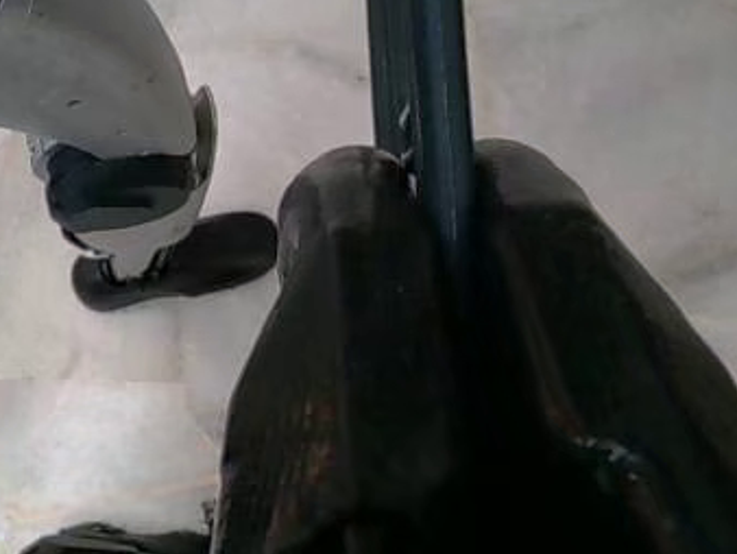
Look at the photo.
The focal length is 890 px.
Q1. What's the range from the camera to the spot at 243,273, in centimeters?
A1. About 74.1 cm.

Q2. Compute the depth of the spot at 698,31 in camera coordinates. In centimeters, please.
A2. About 86.1 cm.

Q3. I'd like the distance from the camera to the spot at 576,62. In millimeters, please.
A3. About 853 mm.

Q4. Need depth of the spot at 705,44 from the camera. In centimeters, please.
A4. About 85.9 cm.

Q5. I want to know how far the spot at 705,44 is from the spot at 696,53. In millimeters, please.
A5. About 13 mm.

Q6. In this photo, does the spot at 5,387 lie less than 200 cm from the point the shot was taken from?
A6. Yes.

